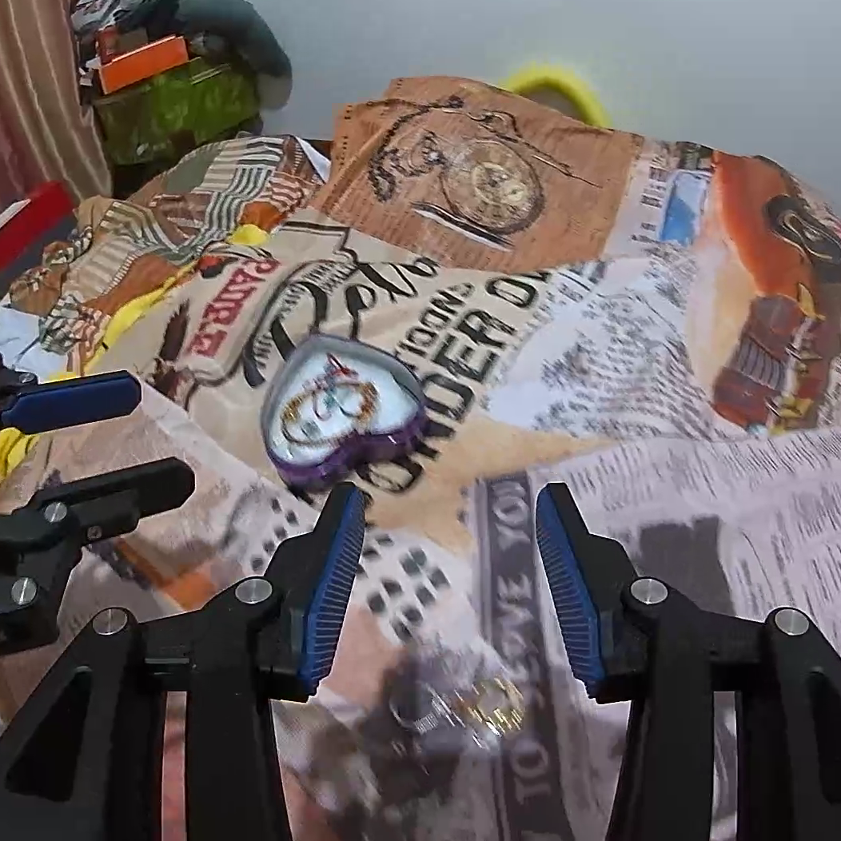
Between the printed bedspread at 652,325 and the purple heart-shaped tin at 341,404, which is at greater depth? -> The printed bedspread
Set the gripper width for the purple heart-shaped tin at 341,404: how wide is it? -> 9.9 centimeters
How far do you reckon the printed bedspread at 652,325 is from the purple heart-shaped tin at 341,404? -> 23.9 centimeters
